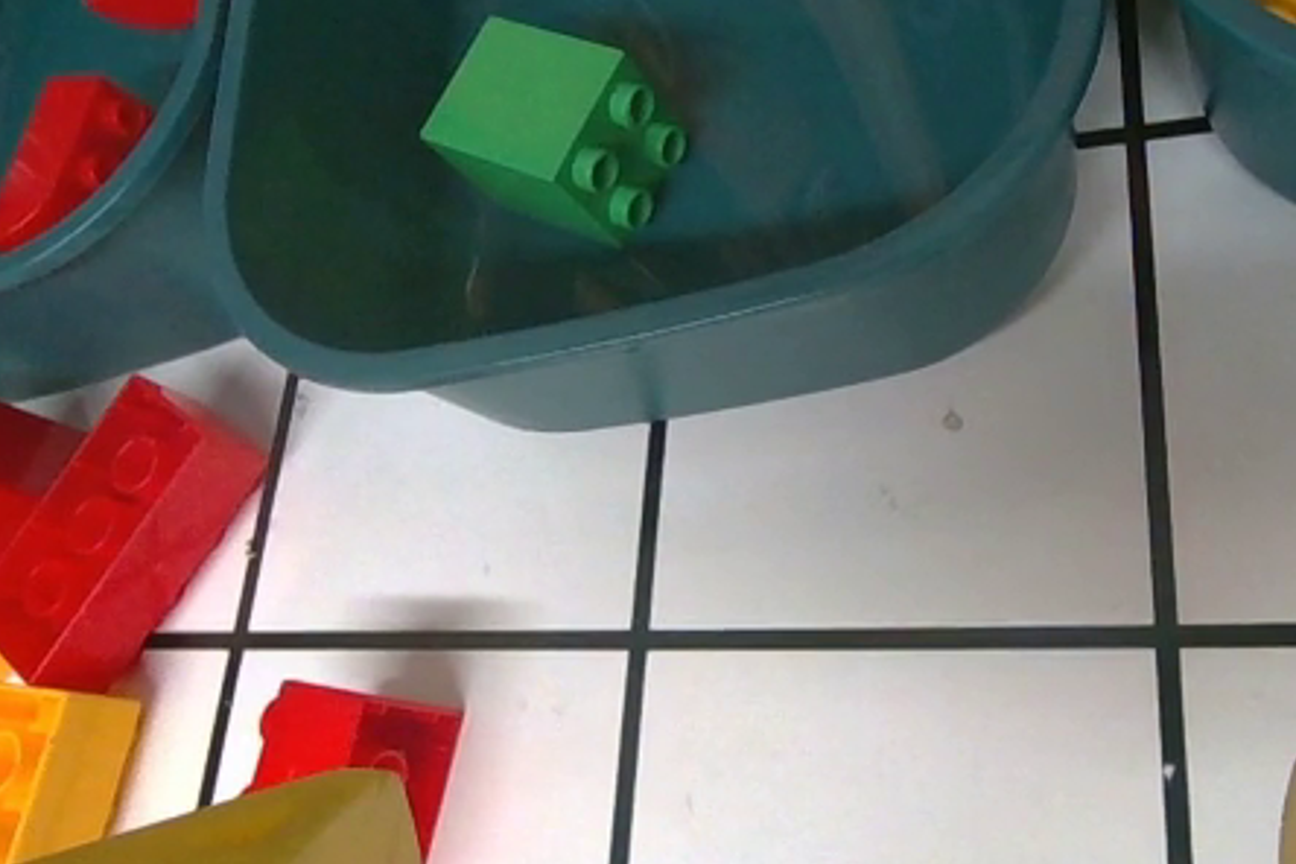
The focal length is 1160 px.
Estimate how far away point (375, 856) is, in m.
0.086
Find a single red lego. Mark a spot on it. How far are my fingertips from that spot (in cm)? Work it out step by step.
Where the fingertips would meet: pixel (841, 823), depth ≈ 9.3 cm
Single red lego: pixel (351, 731), depth ≈ 20.4 cm
Ahead = object depth − fingertip depth = 20.4 − 9.3 = 11.1 cm
Right of the fingertips ≈ -8.5 cm
Down from the fingertips ≈ 2.5 cm
Distance = √(ahead² + right² + down²) = √(11.1² + (-8.5)² + 2.5²) = 14.2 cm
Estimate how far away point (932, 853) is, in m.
0.196
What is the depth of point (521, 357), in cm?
17.8
